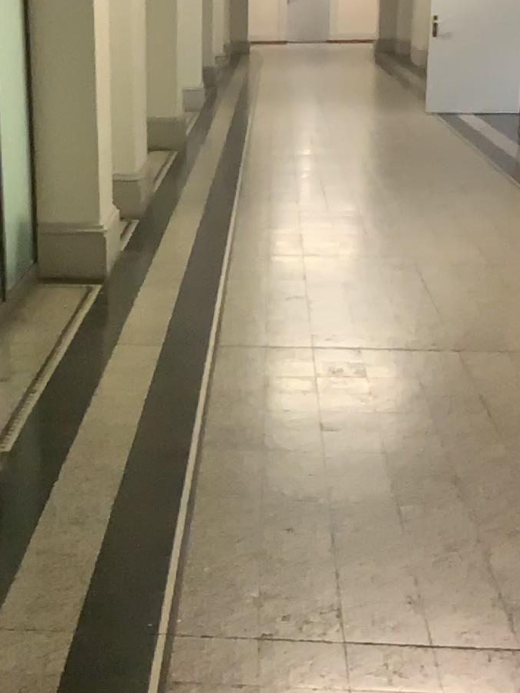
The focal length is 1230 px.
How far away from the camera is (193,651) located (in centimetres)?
287

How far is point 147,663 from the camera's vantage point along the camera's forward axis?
2.81 meters

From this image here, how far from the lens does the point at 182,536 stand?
3.46m

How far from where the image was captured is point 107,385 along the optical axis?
4723mm

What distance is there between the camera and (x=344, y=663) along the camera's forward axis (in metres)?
2.84

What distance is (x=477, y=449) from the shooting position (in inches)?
163
